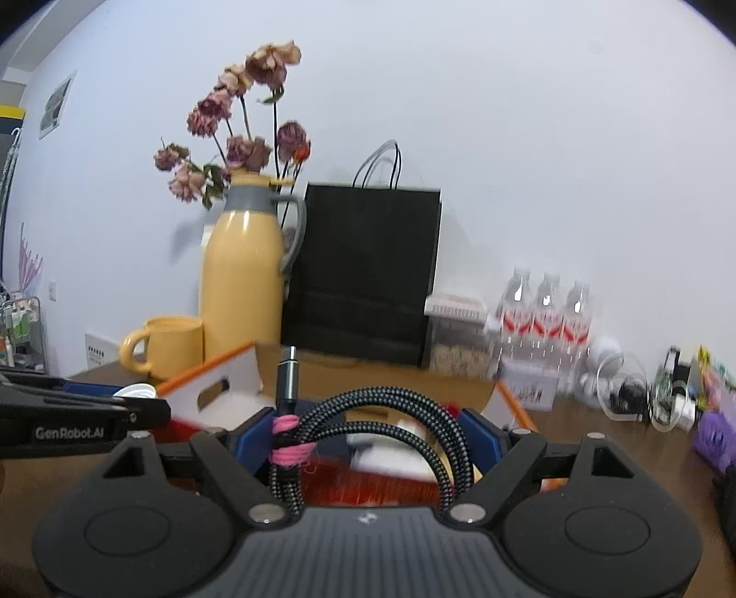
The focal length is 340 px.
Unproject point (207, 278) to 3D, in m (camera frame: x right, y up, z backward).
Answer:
(-0.252, 0.083, -0.487)

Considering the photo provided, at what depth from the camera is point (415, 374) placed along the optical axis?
16.49 inches

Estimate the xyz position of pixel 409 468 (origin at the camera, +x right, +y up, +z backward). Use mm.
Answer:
(31, -104, -244)

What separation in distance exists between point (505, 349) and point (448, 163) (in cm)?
38.1

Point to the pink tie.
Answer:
[290, 457]

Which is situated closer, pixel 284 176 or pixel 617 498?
pixel 617 498

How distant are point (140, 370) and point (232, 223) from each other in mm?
259

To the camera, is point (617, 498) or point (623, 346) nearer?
point (617, 498)

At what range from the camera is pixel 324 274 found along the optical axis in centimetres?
60.4

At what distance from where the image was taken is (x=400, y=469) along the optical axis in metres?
0.242

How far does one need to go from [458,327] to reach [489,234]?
22.4 cm

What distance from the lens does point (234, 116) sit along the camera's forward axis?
69.0cm

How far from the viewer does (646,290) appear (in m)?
0.544

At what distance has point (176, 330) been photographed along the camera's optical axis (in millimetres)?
429

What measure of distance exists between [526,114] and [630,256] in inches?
14.36

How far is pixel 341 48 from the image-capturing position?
0.603 metres

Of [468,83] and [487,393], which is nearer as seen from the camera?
[487,393]

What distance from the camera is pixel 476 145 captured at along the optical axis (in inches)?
23.15

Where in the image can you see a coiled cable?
(368, 426)
